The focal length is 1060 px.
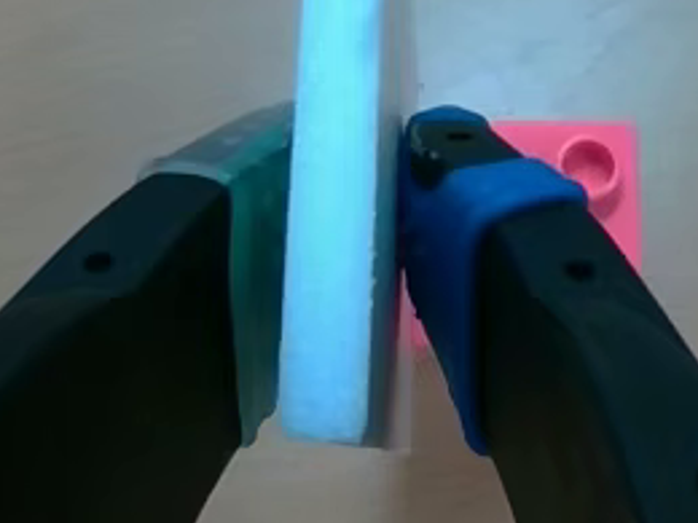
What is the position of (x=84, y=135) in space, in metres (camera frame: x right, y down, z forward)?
(-0.050, -0.025, 0.208)

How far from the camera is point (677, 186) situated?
0.186m

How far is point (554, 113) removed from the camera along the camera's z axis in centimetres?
19.3

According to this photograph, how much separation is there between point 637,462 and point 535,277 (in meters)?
0.023

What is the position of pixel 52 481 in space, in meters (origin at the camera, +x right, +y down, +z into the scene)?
(-0.020, 0.015, 0.078)

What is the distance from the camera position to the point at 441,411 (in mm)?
182

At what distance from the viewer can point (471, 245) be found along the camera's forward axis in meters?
0.095

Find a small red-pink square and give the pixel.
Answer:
[586, 167]

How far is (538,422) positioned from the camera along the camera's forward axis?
0.084m

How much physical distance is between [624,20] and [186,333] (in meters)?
0.132

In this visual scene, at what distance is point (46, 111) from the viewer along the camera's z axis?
210 millimetres

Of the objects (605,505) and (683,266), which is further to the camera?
(683,266)

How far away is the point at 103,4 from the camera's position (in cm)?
21.6

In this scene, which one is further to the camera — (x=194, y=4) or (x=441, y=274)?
(x=194, y=4)

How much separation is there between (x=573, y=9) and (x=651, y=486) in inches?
6.00

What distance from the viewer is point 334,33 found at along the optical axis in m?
0.087
